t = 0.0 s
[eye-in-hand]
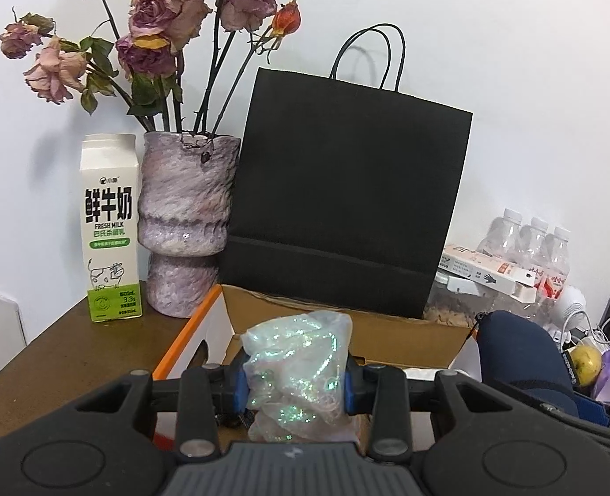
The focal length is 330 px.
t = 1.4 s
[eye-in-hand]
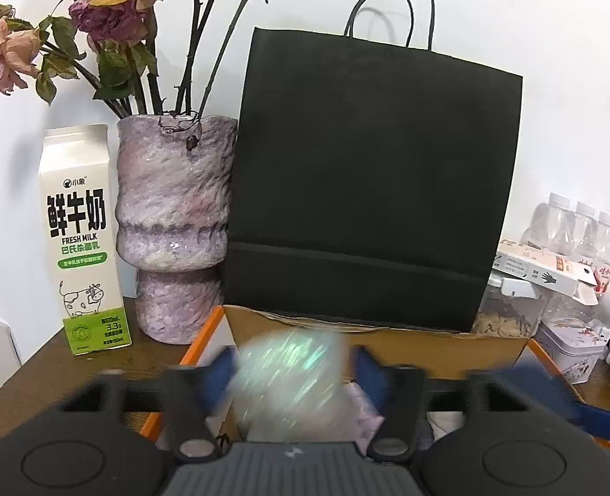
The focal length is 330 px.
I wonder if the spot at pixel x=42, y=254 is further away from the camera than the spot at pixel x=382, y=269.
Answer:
Yes.
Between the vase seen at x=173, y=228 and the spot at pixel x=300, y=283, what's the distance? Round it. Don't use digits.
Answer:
Thirteen centimetres.
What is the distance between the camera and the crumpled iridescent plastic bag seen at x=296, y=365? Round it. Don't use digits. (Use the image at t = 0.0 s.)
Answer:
Eleven centimetres.
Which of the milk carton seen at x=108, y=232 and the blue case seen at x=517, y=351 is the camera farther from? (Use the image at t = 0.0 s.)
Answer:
The milk carton.
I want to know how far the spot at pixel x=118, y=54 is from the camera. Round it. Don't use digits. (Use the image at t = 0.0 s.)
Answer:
Twenty-four centimetres.
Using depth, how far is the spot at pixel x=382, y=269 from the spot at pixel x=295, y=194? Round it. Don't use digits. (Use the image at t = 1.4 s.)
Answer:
Ten centimetres.
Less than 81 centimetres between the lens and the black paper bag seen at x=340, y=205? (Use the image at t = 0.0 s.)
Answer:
Yes.
